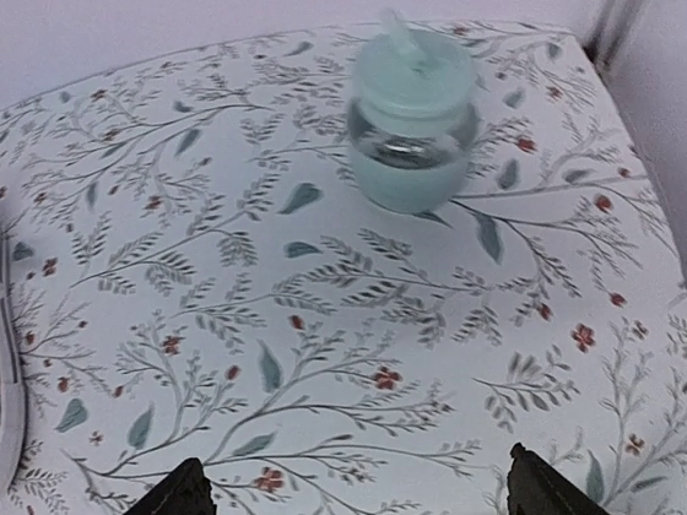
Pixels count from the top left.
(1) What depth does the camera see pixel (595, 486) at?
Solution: roughly 7.6 in
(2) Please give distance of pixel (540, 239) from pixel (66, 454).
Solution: roughly 14.1 in
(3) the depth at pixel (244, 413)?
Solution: roughly 9.1 in
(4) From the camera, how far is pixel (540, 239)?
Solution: roughly 10.2 in
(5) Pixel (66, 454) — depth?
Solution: roughly 8.8 in
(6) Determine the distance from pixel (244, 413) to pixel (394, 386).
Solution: roughly 3.5 in
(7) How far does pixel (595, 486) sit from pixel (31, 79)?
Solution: roughly 25.4 in
